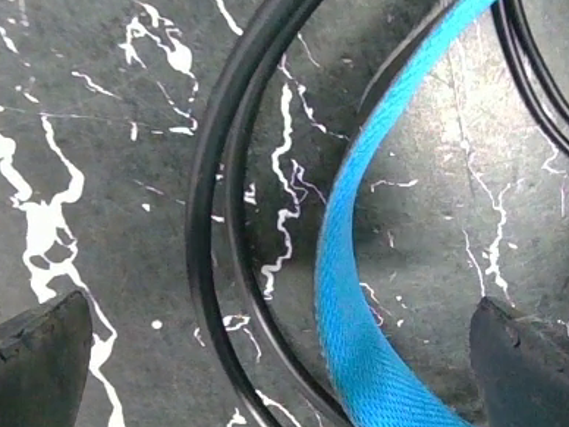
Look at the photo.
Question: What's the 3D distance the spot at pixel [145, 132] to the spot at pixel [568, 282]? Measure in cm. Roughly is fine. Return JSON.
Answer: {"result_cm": 13}

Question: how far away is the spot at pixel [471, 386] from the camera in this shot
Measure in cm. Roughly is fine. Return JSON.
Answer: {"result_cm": 21}

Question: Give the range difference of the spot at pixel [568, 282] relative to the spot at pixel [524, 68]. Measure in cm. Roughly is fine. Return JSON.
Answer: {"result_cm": 3}

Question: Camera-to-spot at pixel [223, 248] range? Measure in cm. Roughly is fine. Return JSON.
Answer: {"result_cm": 19}

